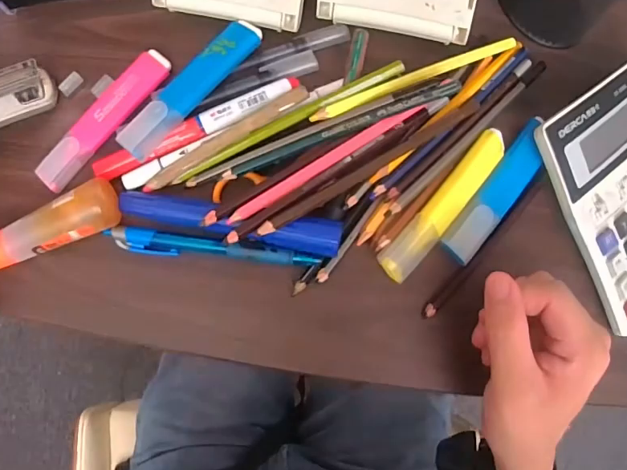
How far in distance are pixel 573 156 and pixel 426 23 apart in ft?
0.427

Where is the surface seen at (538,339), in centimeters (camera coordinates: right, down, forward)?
(12.7, 5.5, 24.8)

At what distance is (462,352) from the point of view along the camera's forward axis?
0.306 metres

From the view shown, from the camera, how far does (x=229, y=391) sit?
1.589 ft

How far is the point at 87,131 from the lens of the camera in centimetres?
29.6

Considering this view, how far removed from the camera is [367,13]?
0.998ft

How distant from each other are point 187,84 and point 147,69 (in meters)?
0.037

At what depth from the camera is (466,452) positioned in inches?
11.89

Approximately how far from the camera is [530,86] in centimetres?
31.7

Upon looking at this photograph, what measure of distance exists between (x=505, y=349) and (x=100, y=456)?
0.537 m

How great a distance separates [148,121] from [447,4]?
208 millimetres

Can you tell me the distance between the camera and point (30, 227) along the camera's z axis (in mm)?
273

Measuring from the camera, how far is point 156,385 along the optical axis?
504mm

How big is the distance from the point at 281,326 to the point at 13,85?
0.787 ft

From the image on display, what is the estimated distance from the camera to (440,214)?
0.295 metres

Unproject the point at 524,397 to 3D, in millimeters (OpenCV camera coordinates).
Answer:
(112, 80, 227)

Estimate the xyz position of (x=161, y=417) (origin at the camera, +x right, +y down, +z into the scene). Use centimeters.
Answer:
(-15.6, 19.4, 47.8)
